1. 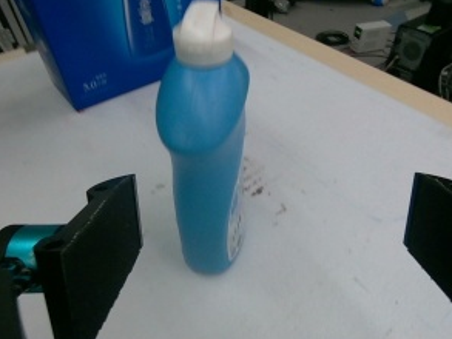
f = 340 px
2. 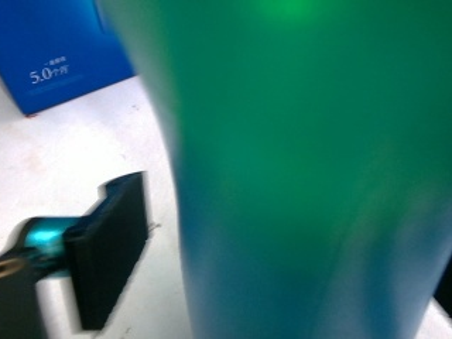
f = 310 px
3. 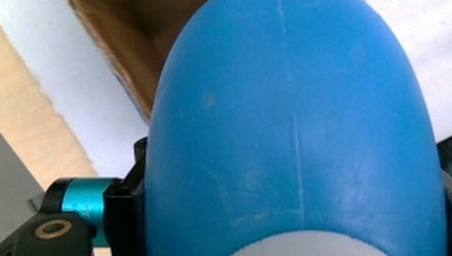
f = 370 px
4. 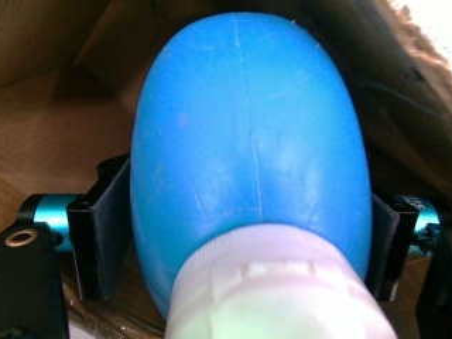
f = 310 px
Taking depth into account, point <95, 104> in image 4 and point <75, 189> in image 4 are 8.1 cm apart.
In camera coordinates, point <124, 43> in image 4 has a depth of 18.7 cm.
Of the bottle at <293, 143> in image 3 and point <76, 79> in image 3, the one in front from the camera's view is the bottle at <293, 143> in image 3.
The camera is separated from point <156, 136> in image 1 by 42.1 cm.
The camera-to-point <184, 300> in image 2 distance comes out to 15.0 cm.
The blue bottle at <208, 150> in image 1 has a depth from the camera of 18.4 cm.
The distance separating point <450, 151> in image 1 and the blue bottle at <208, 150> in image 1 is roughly 34.3 cm.
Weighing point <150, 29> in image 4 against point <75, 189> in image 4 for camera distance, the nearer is point <75, 189> in image 4.
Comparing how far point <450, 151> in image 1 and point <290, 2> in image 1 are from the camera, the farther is point <290, 2> in image 1.
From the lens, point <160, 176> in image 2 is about 21.7 cm away.
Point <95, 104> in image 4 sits 16.4 cm from the camera.
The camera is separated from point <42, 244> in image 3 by 6.8 cm.
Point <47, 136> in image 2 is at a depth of 26.0 cm.
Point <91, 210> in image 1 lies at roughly 8.0 cm from the camera.
